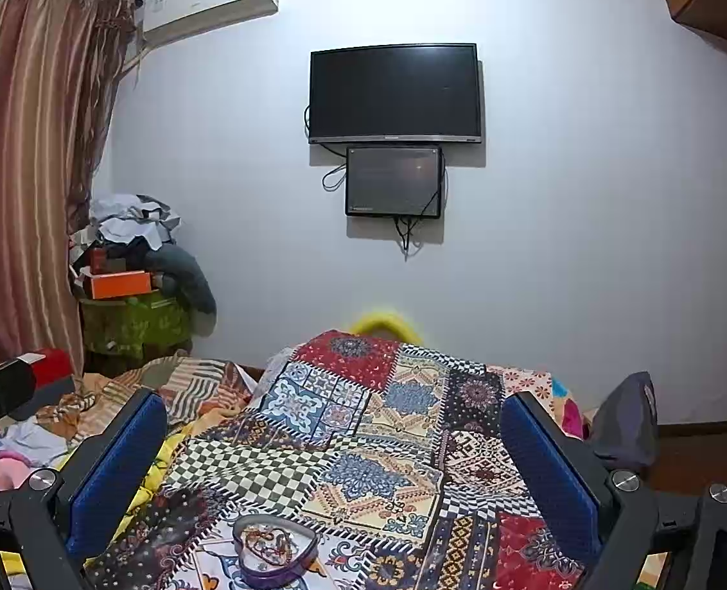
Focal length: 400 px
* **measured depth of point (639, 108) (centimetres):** 128
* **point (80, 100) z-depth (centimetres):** 163
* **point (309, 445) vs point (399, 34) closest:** point (309, 445)
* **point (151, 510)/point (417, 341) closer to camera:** point (151, 510)
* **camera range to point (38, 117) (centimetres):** 135
